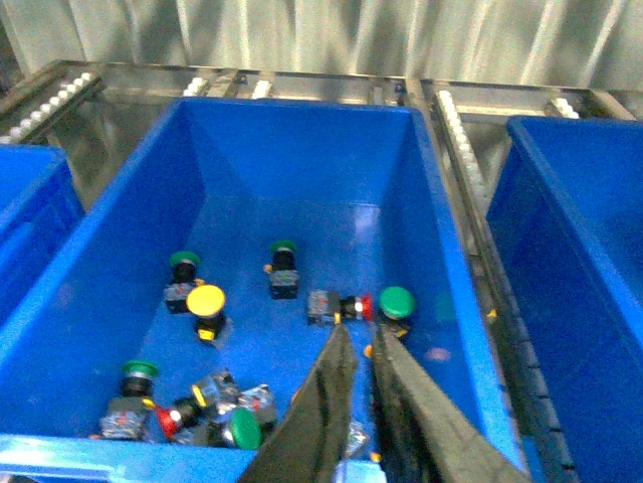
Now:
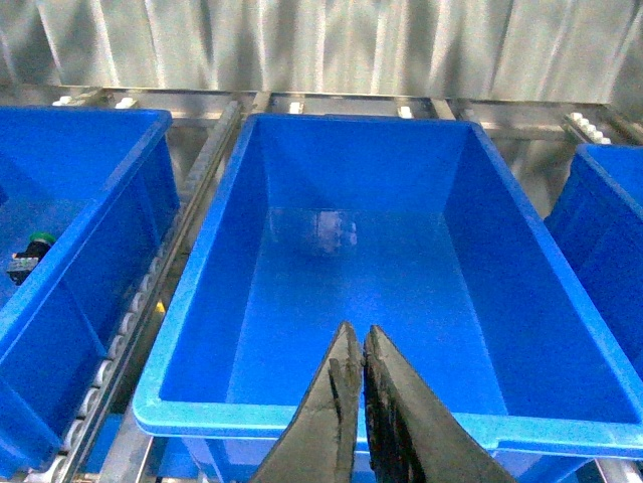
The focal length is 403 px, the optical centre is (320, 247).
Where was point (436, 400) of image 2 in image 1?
on the gripper
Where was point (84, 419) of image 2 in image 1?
hidden
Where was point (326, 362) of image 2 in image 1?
on the gripper
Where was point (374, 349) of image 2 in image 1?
on the gripper
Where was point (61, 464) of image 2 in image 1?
out of view
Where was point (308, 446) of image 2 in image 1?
on the gripper
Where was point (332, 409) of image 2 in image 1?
on the gripper
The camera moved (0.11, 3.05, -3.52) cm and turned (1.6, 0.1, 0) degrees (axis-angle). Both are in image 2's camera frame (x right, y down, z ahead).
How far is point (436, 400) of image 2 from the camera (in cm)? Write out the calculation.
Match in image 1: it moves with the camera, so can't triangulate
Depth ≈ 7.3 cm
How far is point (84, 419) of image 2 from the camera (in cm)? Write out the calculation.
Match in image 1: hidden, so can't triangulate
Depth ≈ 40.7 cm
